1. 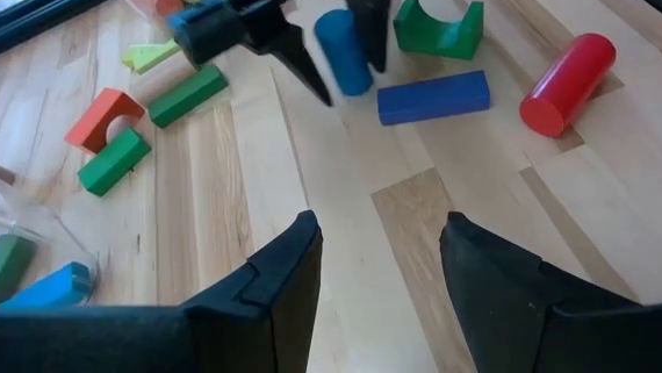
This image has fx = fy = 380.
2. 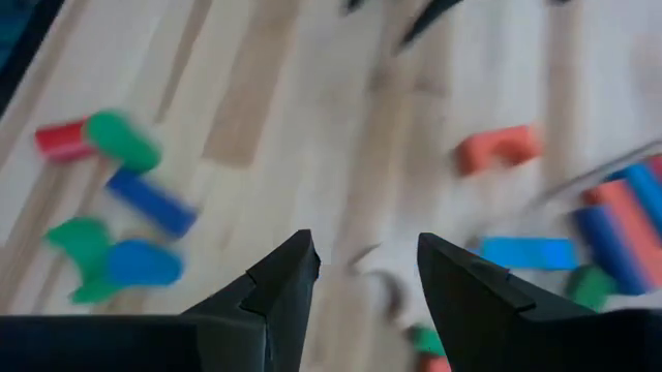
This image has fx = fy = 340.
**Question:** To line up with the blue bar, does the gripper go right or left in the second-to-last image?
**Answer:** right

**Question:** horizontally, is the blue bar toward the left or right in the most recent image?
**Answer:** left

